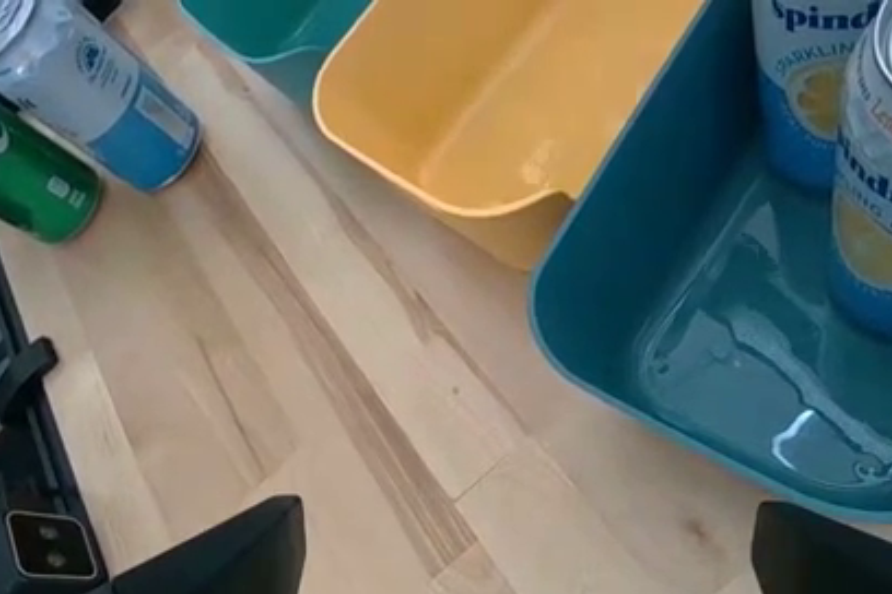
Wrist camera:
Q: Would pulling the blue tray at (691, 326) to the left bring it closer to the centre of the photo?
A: Yes.
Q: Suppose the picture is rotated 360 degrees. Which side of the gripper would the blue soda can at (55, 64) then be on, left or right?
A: Left.
